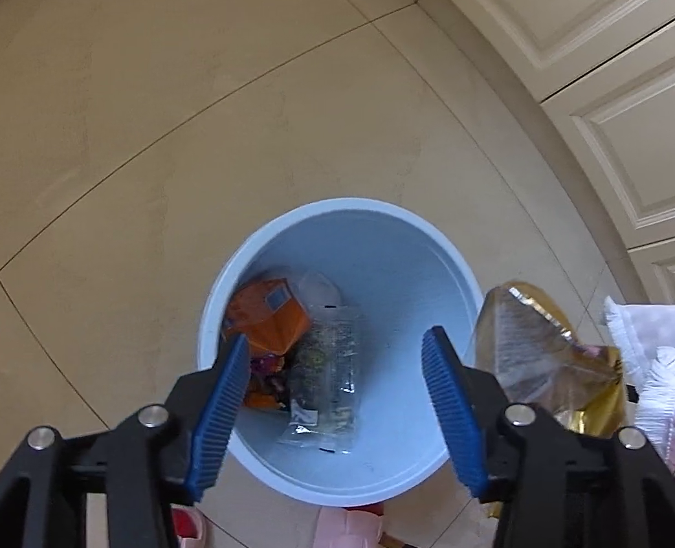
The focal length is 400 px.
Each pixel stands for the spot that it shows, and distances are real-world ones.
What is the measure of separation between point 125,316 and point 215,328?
0.913ft

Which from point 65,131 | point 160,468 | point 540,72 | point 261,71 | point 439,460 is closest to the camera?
point 160,468

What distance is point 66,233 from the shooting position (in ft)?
1.441

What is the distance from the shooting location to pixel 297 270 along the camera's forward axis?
0.497 metres

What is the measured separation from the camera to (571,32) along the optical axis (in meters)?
0.534

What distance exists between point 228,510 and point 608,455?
1.761 feet

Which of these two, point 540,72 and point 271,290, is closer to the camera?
point 271,290

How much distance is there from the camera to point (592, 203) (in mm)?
772

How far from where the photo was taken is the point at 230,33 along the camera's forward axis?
56.3 centimetres

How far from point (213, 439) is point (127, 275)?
0.456 m

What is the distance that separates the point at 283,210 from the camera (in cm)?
55.8

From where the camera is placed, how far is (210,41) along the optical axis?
1.798 feet

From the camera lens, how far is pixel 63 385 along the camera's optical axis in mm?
412

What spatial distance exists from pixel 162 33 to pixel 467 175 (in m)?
0.598

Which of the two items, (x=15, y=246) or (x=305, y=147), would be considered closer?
(x=15, y=246)

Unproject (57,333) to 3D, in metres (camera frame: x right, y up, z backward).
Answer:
(-0.360, -0.086, -0.420)

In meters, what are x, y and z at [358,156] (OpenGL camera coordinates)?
(0.033, 0.187, -0.617)

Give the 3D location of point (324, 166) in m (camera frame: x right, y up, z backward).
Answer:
(-0.020, 0.163, -0.592)

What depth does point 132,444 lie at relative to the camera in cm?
6.9

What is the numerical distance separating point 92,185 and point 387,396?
0.467m

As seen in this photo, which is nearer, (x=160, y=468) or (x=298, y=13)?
(x=160, y=468)

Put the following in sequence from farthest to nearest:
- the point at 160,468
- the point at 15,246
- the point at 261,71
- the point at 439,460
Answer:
the point at 261,71 > the point at 15,246 > the point at 439,460 > the point at 160,468

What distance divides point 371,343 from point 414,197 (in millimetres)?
270
